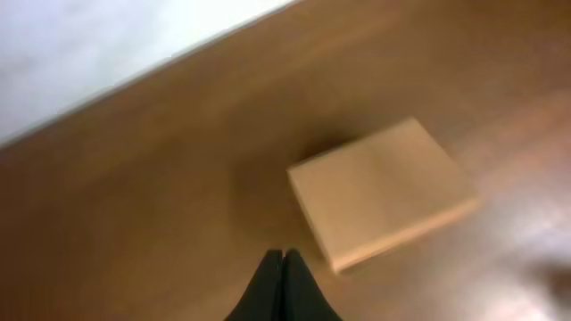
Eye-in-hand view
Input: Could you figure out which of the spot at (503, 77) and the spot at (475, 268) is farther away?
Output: spot at (503, 77)
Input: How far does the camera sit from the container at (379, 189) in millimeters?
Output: 366
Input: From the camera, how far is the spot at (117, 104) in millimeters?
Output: 547
